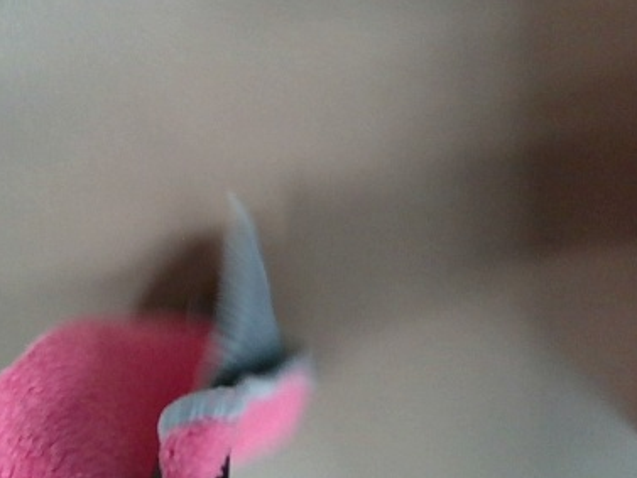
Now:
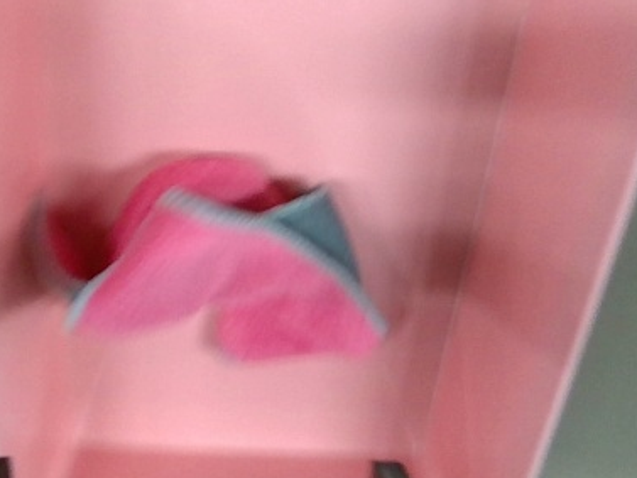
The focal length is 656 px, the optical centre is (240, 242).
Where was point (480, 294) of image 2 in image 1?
out of view
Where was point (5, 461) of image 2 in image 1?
on the gripper
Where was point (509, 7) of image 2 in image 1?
out of view
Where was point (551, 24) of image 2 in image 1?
out of view
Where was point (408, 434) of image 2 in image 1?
out of view
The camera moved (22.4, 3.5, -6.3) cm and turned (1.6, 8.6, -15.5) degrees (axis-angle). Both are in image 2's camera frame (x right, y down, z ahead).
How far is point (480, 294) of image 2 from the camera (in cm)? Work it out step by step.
Match in image 1: out of view, so can't triangulate
Estimated depth: about 34.0 cm
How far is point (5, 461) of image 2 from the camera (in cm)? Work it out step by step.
Match in image 1: it moves with the camera, so can't triangulate
Estimated depth: about 14.9 cm
